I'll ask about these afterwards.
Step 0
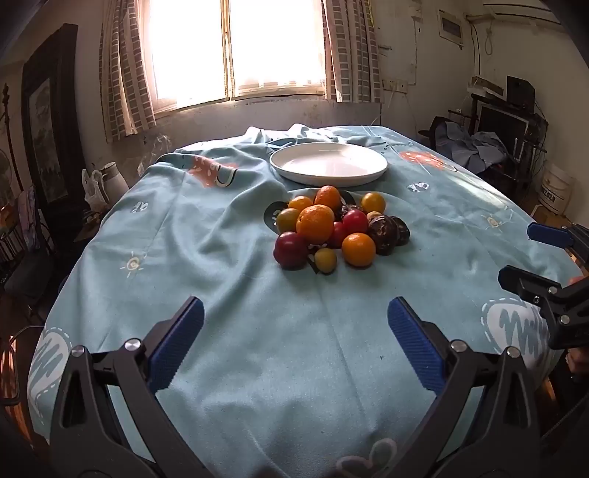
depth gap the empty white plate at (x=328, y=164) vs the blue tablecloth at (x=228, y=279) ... 26.7 cm
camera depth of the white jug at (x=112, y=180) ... 77.6 cm
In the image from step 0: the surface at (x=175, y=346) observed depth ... 7.3 cm
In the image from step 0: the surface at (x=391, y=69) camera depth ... 105.2 cm
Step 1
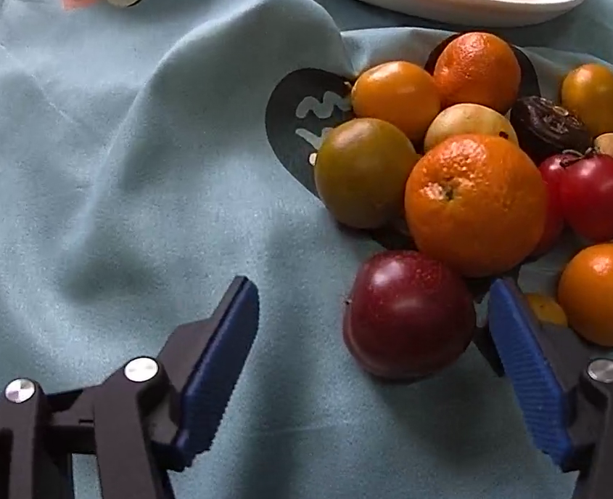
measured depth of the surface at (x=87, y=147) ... 18.0 cm
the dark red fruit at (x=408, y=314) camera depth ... 11.8 cm
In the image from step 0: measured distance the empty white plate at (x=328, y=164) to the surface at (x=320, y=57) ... 94.2 cm
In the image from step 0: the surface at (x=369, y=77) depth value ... 96.3 cm
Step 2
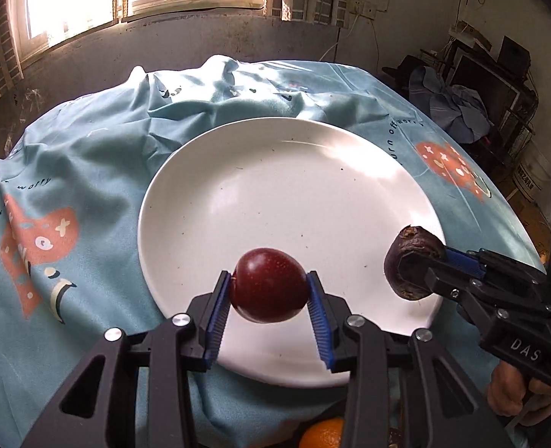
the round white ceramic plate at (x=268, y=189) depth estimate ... 21.5 cm
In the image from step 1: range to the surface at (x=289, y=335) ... 14.1 cm
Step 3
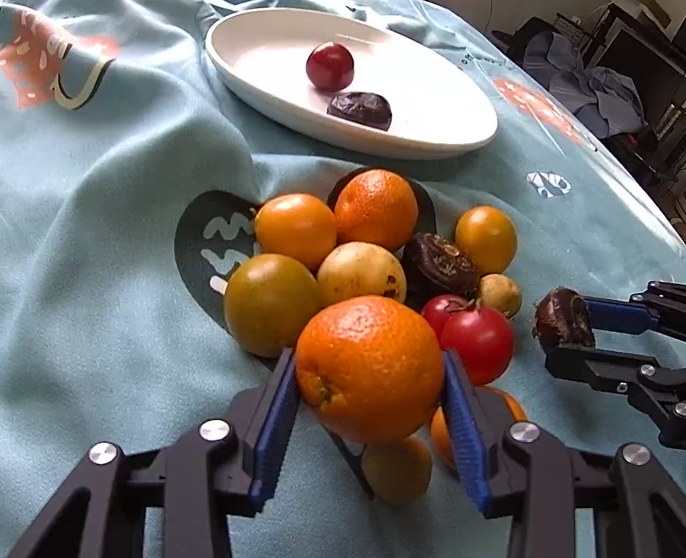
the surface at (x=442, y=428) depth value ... 14.0 cm
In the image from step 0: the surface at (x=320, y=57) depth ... 97.3 cm
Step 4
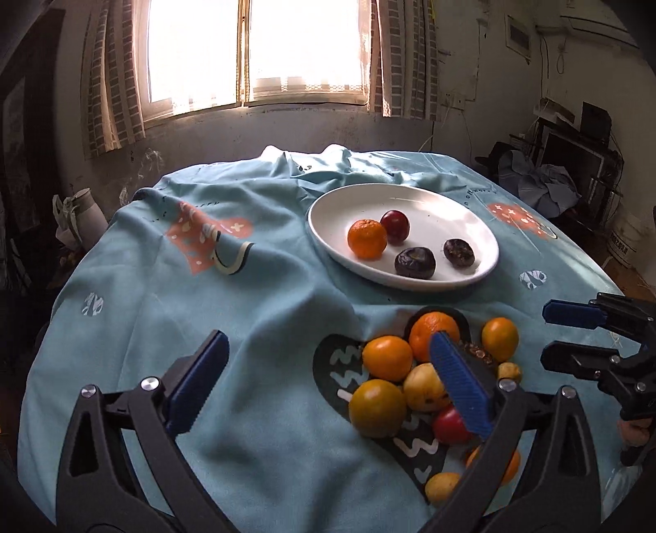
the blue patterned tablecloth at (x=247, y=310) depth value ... 22.6 cm
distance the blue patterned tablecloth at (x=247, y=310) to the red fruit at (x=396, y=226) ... 19.7 cm
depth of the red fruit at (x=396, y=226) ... 30.0 cm
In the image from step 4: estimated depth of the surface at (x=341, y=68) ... 87.0 cm
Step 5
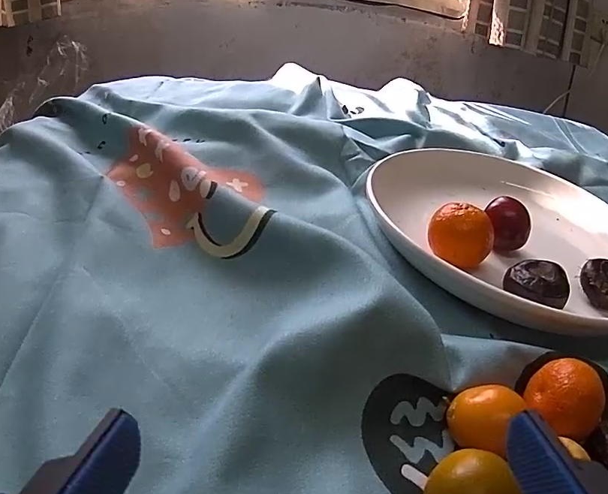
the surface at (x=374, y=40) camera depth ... 106.8 cm
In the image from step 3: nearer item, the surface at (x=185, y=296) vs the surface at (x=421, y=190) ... the surface at (x=185, y=296)
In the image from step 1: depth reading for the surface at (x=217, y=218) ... 16.5 cm
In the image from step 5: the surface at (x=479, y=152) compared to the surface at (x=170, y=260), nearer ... the surface at (x=170, y=260)
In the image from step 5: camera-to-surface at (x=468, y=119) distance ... 61.3 cm
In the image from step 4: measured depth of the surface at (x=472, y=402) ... 6.7 cm
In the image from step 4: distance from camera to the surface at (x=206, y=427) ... 13.4 cm
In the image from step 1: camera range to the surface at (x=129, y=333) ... 14.4 cm
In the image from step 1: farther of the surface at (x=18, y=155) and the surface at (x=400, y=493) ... the surface at (x=18, y=155)
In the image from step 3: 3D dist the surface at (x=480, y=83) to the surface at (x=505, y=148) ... 15.3 cm
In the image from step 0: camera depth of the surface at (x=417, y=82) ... 110.2 cm
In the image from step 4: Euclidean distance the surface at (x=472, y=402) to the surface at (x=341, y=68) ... 119.9 cm
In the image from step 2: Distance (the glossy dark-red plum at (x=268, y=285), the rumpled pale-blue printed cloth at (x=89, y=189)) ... 18.9 cm
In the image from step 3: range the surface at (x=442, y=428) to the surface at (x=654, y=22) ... 161.6 cm
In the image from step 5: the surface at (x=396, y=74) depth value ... 111.7 cm
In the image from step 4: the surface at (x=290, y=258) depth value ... 23.9 cm
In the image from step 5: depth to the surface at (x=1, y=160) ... 36.6 cm
